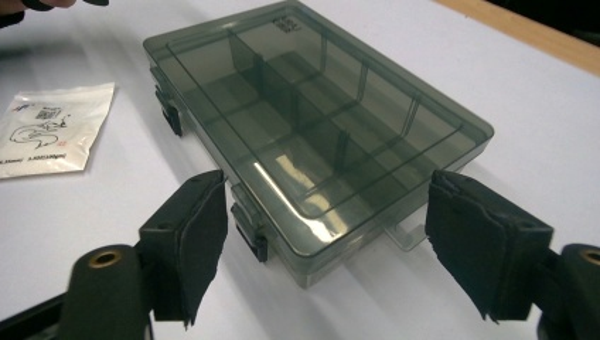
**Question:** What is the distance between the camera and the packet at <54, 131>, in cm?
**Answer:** It's 22.6cm away.

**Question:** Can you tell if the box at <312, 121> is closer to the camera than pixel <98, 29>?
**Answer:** yes

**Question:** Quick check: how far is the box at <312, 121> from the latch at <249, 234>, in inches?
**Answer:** Just about 3.4in.

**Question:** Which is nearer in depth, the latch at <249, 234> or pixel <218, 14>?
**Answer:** Should be the latch at <249, 234>.

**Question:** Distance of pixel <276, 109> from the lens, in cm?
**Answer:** Its depth is about 24.0cm.

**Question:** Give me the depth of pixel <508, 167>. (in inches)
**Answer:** Around 8.3in.

